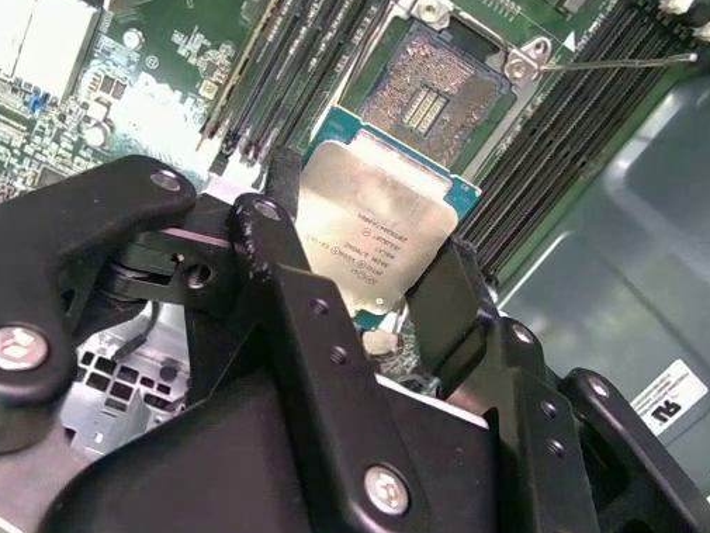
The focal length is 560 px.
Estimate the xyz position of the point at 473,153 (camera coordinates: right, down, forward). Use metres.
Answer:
(0.054, -0.052, 0.258)

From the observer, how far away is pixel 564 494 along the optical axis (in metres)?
0.079

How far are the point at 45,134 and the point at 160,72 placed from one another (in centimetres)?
6.1

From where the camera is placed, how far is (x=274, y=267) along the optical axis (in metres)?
0.091

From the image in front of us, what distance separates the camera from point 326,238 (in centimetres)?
14.1

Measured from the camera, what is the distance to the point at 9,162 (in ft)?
0.798

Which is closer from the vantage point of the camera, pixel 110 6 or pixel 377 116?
pixel 110 6

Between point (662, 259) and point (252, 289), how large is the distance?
18.6 cm

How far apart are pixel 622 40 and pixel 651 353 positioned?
132mm

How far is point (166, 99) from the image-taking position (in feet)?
0.773

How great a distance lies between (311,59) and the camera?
230 millimetres

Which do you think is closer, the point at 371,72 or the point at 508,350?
the point at 508,350

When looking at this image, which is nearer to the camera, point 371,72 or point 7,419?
point 7,419

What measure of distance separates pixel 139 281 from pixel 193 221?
16 mm

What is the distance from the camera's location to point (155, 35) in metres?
0.222

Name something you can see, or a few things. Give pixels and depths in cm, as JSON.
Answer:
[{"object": "open socket", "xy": [444, 93], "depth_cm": 24.2}, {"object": "cpu", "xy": [380, 234], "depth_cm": 14.1}]

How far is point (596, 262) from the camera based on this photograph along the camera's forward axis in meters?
0.251

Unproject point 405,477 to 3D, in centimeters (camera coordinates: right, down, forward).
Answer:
(0.6, 2.5, 6.6)
